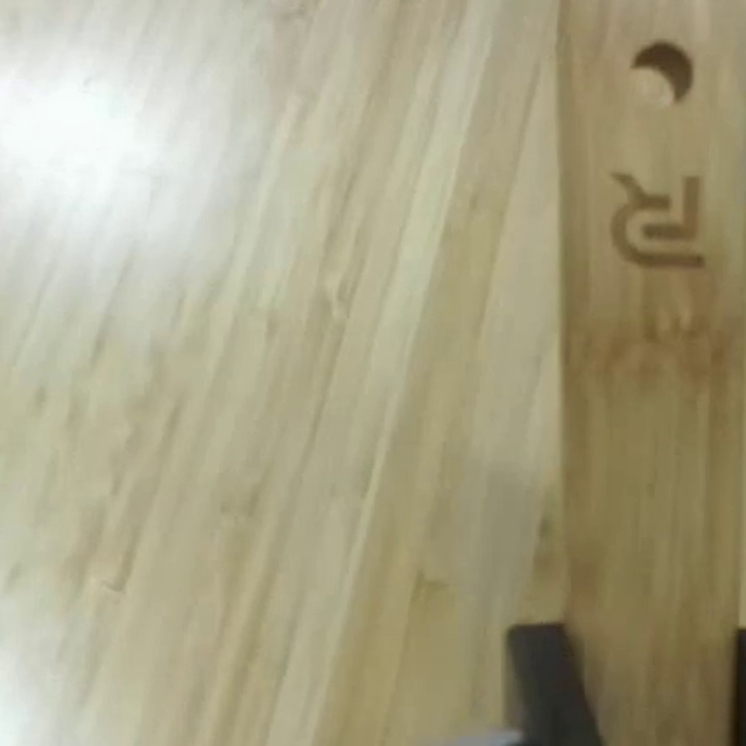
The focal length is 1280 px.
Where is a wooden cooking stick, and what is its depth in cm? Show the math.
Position in the image: (661, 4)
Opposite edges: (563, 435), (740, 439)
Size in pixels = √((740 − 563)² + (439 − 435)²) = 177 px
True size ≈ 2.1 cm
Distance = focal length × true size ÷ size in pixels = 1280 × 2.1 ÷ 177 = 15.2 cm
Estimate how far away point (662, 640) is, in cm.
15.9
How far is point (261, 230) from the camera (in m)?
0.277
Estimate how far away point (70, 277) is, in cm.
26.1
